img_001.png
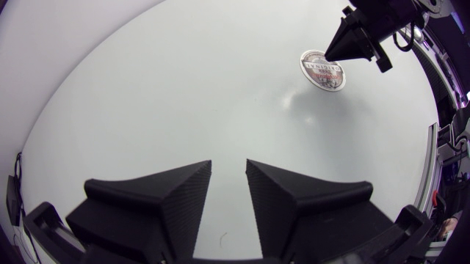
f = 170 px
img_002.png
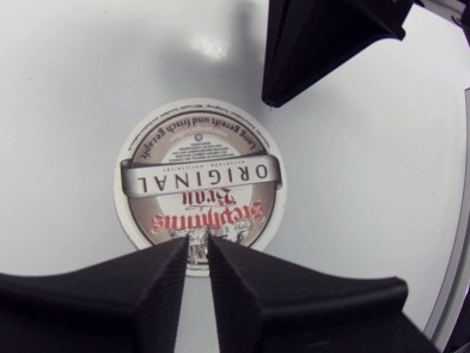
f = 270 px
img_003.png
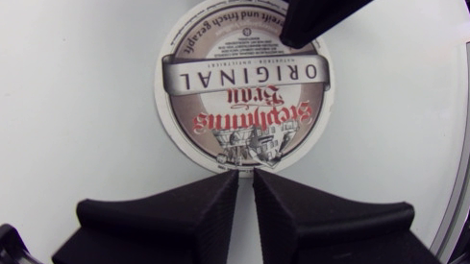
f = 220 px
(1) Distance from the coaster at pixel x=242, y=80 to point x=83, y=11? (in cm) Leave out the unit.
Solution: 11.2
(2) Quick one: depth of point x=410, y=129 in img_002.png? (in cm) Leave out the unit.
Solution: 22.9
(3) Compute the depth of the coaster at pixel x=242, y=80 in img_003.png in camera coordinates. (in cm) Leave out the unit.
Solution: 11.0
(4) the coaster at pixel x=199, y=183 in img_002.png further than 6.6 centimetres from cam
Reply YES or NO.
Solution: YES.
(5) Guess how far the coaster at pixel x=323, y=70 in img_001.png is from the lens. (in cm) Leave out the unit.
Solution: 26.8
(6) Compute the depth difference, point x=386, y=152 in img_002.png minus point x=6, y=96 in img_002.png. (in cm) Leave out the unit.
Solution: 9.3
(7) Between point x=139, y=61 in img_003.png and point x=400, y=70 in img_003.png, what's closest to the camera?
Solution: point x=139, y=61 in img_003.png
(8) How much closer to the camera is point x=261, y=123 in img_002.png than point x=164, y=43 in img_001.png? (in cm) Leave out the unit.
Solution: 14.6
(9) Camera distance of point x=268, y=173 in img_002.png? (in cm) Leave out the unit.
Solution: 16.6
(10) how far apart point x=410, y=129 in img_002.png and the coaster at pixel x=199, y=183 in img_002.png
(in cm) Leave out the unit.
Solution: 21.9
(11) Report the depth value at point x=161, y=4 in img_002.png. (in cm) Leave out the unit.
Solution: 15.7
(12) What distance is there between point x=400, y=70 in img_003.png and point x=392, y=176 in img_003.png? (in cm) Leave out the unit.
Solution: 9.2
